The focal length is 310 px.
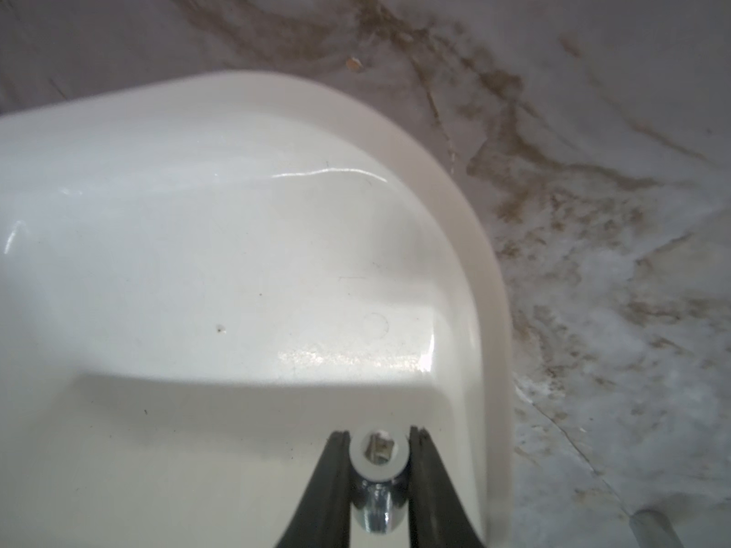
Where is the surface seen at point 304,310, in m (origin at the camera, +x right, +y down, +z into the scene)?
(-0.027, 0.015, 0.141)

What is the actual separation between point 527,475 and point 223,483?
0.512 ft

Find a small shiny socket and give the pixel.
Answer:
[378, 453]

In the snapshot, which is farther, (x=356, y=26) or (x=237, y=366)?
(x=237, y=366)

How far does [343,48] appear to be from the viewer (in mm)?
104

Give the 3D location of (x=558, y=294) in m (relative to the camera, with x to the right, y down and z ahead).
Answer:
(0.076, 0.007, 0.117)

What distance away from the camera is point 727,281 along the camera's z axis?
4.01 inches

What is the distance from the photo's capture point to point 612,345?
119mm

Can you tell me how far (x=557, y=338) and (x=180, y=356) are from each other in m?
0.184

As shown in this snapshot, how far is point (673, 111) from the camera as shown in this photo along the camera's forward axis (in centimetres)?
9.0

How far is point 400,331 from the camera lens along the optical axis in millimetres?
134

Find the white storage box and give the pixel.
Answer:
[471,228]

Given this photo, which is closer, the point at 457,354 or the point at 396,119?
the point at 396,119

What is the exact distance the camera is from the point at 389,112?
0.107 m

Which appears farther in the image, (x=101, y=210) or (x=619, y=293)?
(x=101, y=210)

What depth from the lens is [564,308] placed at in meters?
0.118

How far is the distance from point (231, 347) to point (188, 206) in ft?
0.217

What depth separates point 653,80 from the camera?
8.8cm

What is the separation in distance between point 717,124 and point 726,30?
0.076 ft
